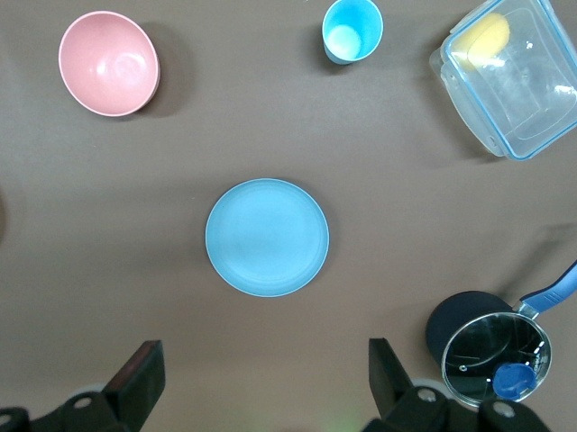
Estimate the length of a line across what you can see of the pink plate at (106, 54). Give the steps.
Physical size ≈ 13.6 cm
Opposite edges: (65, 85), (151, 42)
Size in pixels = √((151 - 65)² + (85 - 42)²) = 96 px
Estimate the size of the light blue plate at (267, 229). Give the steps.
Physical size ≈ 20.3 cm
Opposite edges: (206, 237), (328, 237)
Size in pixels = 328 - 206 = 122 px
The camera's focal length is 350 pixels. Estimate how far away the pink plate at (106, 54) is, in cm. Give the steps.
Depth = focal length × physical size / size in pixels = 350 × 13.6 / 96 = 49.6 cm
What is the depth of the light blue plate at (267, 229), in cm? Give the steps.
Depth = focal length × physical size / size in pixels = 350 × 20.3 / 122 = 58.2 cm
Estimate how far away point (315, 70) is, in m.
0.53
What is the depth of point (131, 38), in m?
0.50
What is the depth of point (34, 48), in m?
0.52
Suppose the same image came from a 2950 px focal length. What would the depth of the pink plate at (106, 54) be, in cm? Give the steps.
Depth = focal length × physical size / size in pixels = 2950 × 13.6 / 96 = 417.9 cm
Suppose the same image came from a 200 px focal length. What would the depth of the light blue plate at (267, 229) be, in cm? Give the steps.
Depth = focal length × physical size / size in pixels = 200 × 20.3 / 122 = 33.3 cm
